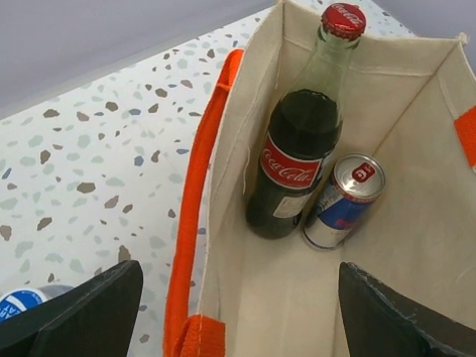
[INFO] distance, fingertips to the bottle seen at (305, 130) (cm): 18.4
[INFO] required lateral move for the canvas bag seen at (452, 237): right
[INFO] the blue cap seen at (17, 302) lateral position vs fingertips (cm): left 12.2
